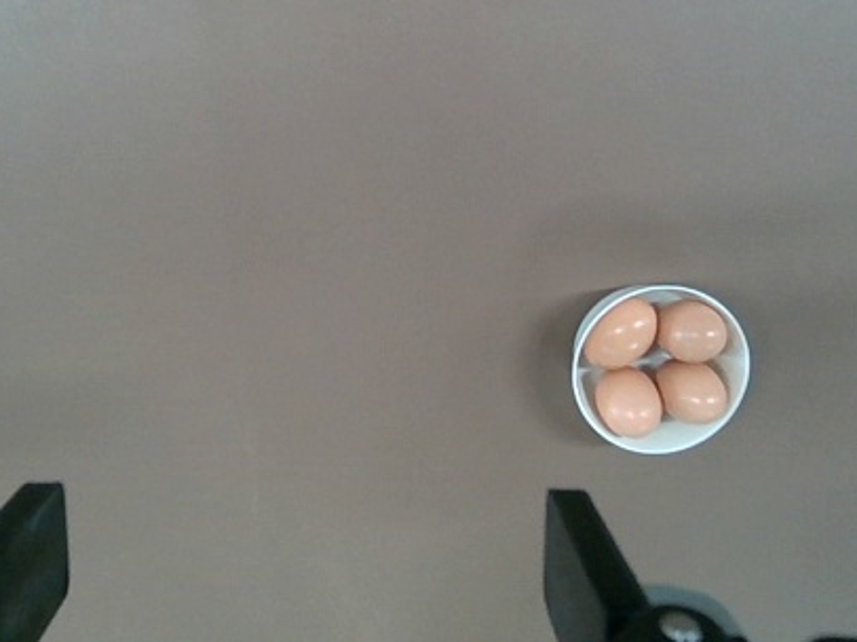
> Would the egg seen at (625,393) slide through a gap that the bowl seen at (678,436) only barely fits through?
yes
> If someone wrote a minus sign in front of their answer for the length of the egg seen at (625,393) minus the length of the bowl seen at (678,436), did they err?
no
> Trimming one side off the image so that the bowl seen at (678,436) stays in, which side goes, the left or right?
left
